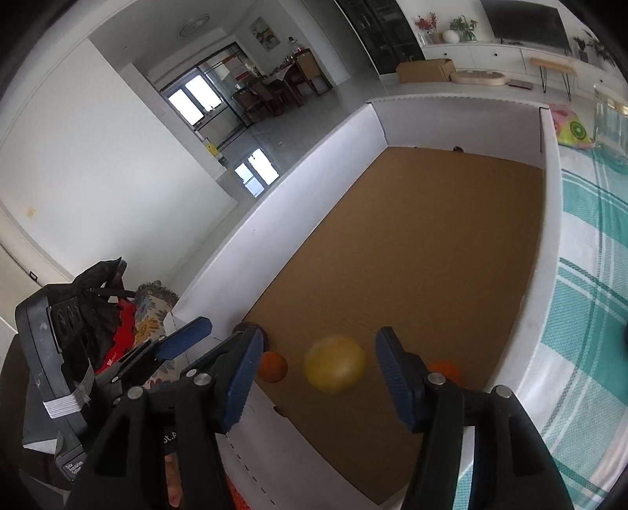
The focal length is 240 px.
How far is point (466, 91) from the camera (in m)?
1.399
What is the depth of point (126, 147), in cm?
115.7
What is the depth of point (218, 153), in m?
3.199
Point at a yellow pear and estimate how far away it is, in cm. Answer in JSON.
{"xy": [334, 369], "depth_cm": 17.9}
